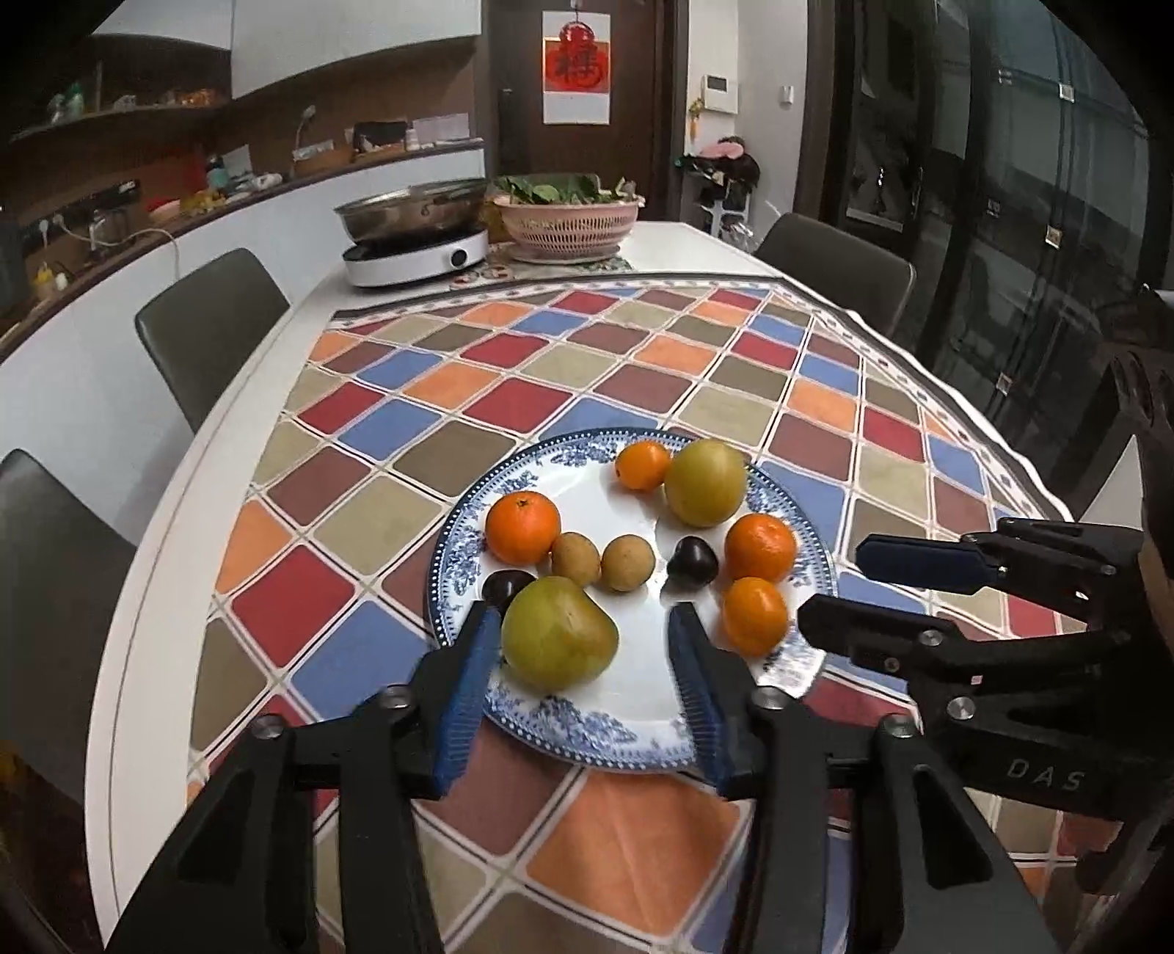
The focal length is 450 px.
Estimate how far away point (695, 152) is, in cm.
169.3
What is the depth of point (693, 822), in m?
0.148
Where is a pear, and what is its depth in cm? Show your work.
Pixel: (559, 632)
Opposite edges: (513, 598), (592, 679)
Apparent size = sqrt((592 - 513)**2 + (679 - 598)**2) = 113 px
Real size ~ 4.6 cm
Distance = focal length * real size / apparent size = 450 * 4.6 / 113 = 18.3 cm
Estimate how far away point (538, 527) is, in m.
0.228
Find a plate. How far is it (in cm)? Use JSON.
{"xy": [469, 505], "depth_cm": 26.0}
